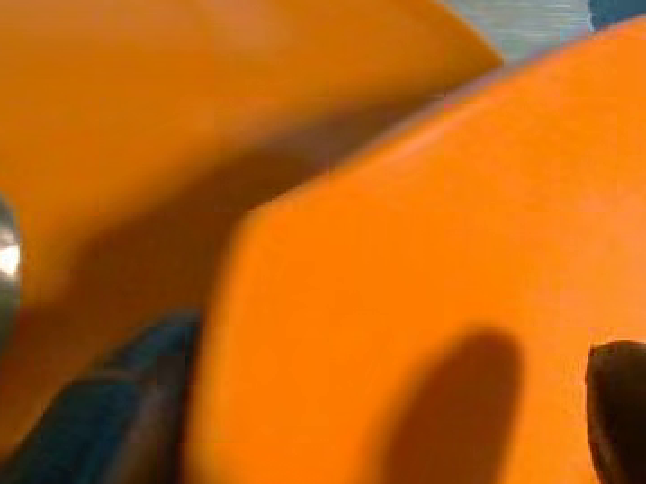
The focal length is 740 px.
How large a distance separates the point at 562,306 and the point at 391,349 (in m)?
0.035

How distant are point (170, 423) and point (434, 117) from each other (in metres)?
0.059

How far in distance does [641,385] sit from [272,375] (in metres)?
0.044

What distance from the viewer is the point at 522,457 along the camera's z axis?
10.8 cm

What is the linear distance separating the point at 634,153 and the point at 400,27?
0.120m

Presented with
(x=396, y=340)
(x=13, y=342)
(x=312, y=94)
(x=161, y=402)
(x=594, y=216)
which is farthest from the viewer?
(x=312, y=94)

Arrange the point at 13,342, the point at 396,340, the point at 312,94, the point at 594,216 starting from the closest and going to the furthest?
the point at 396,340 → the point at 594,216 → the point at 13,342 → the point at 312,94

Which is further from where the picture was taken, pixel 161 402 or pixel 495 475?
pixel 495 475

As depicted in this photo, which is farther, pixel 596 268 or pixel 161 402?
pixel 596 268

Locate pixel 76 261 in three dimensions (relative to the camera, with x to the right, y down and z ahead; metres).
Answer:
(-0.054, 0.005, 0.162)

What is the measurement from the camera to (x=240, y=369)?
3.30 inches

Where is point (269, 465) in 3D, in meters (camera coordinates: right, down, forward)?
(-0.006, 0.025, 0.081)

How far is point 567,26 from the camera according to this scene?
0.255 meters

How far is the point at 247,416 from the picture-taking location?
0.270ft

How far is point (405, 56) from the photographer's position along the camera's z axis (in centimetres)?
22.1

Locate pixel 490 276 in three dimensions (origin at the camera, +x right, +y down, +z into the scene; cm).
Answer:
(2.6, 0.5, 11.1)

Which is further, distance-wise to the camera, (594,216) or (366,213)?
(594,216)

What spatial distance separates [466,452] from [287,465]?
0.103 feet

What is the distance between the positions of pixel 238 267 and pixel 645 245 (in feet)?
0.251

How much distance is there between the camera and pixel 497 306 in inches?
4.38

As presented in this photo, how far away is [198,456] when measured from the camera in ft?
0.257

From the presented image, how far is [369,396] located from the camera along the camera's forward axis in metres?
0.094

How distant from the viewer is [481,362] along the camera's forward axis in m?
0.107
